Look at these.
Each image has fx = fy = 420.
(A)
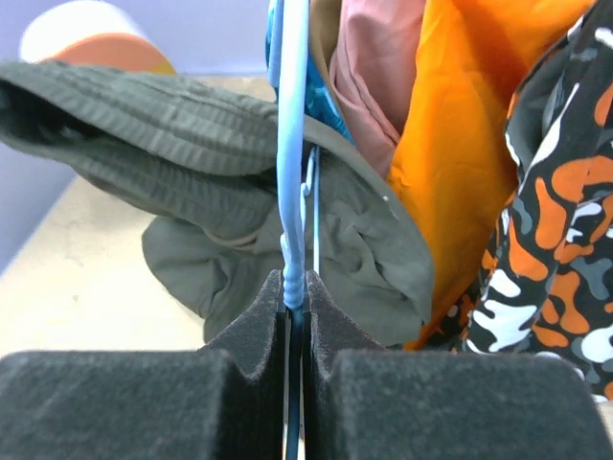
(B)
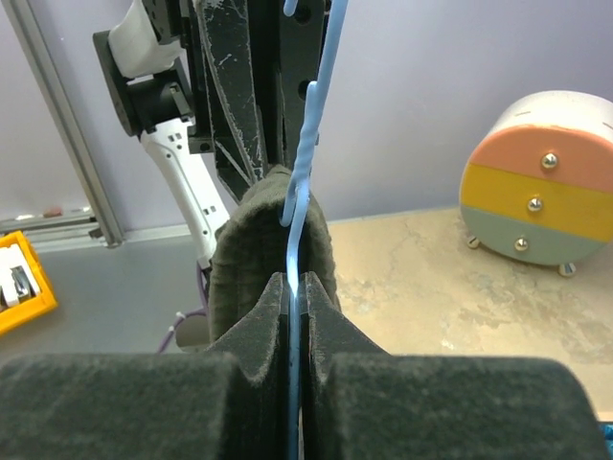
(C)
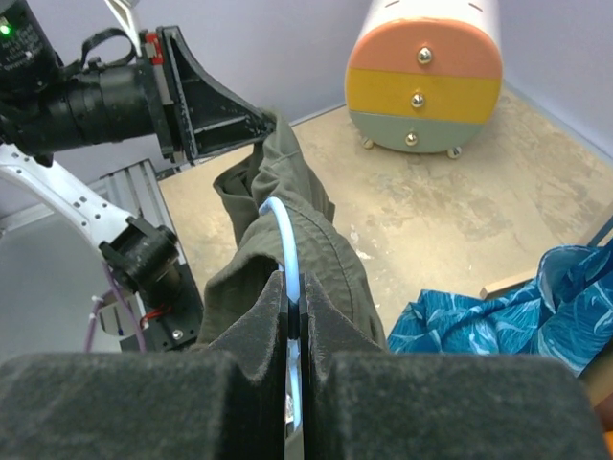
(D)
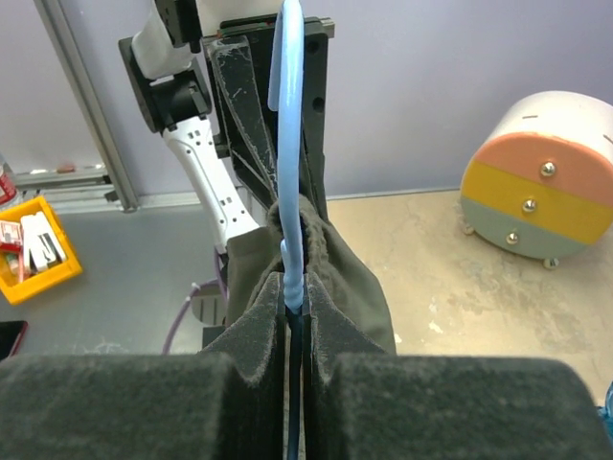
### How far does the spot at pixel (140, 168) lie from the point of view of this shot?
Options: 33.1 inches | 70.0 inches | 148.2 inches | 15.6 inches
33.1 inches

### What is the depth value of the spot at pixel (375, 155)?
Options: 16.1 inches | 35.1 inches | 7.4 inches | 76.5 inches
35.1 inches

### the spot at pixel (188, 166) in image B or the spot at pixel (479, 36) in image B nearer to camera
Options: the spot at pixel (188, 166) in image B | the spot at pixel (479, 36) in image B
the spot at pixel (188, 166) in image B

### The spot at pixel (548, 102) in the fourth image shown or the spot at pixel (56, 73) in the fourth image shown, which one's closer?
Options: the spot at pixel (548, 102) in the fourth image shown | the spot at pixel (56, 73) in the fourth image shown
the spot at pixel (548, 102) in the fourth image shown

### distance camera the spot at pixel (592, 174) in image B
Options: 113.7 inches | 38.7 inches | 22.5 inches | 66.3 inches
22.5 inches

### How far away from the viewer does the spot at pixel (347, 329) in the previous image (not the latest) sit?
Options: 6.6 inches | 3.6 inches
3.6 inches

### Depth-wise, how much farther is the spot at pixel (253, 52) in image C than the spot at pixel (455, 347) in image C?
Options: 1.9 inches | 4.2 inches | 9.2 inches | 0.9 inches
9.2 inches

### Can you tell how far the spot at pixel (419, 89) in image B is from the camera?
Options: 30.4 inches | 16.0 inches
30.4 inches

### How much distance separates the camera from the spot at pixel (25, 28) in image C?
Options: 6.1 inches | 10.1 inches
10.1 inches

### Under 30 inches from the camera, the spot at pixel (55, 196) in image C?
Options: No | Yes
Yes

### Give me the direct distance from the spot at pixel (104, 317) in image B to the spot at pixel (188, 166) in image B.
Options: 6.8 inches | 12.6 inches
12.6 inches

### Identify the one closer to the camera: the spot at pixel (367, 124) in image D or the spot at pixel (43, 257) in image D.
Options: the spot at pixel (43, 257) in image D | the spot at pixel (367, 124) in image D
the spot at pixel (43, 257) in image D

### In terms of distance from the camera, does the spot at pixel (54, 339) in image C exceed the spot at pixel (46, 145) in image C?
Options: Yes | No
Yes

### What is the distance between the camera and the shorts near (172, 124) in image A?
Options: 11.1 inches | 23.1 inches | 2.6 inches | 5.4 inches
11.1 inches

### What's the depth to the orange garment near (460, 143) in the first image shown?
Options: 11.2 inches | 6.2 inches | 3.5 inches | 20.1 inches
11.2 inches

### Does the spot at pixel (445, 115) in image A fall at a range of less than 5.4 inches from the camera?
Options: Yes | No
No

